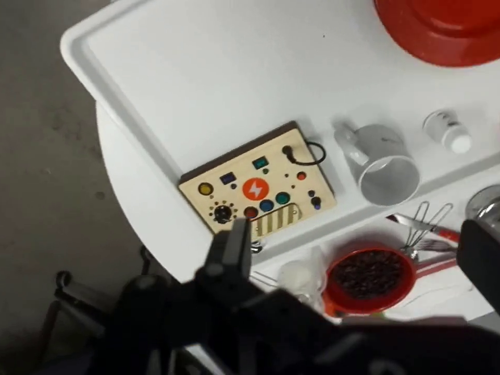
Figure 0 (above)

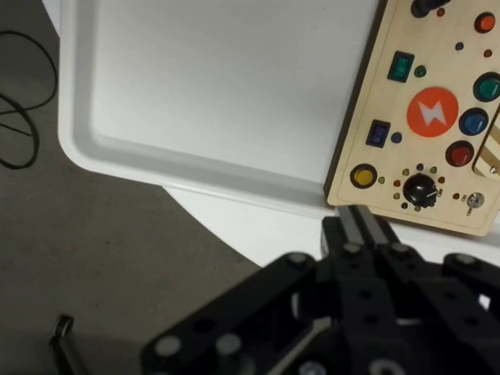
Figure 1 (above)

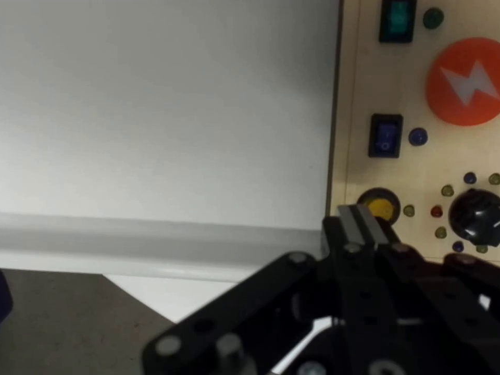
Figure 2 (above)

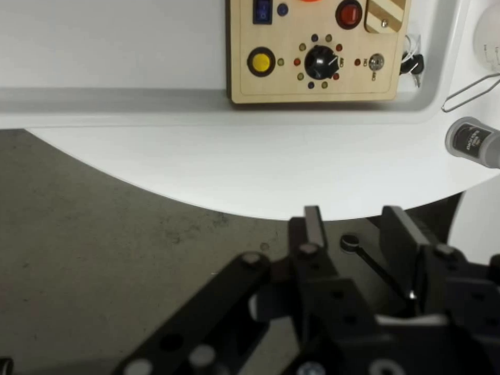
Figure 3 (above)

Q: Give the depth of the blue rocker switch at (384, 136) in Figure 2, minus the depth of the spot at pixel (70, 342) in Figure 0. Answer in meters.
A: -1.805 m.
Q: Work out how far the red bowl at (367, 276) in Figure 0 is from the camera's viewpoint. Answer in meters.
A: 0.661 m.
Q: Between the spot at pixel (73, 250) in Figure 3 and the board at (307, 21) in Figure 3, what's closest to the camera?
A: The board at (307, 21) in Figure 3.
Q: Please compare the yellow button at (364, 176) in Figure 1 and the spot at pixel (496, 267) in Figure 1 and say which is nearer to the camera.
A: The spot at pixel (496, 267) in Figure 1.
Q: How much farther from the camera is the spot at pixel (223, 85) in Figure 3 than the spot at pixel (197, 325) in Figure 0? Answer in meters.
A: 0.221 m.
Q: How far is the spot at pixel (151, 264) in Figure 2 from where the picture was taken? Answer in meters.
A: 0.231 m.
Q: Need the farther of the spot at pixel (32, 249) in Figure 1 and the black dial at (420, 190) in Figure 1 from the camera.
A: The spot at pixel (32, 249) in Figure 1.
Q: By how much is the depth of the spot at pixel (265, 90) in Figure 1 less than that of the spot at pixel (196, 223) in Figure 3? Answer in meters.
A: 0.895 m.
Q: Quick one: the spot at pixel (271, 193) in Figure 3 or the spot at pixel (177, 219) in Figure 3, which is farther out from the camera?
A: The spot at pixel (177, 219) in Figure 3.
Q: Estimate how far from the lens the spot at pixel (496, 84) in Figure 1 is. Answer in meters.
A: 0.276 m.
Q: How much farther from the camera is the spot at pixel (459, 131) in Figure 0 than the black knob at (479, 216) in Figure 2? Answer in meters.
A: 0.298 m.
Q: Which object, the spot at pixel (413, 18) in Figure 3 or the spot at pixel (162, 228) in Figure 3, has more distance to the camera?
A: The spot at pixel (162, 228) in Figure 3.
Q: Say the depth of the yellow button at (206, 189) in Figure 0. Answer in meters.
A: 0.576 m.
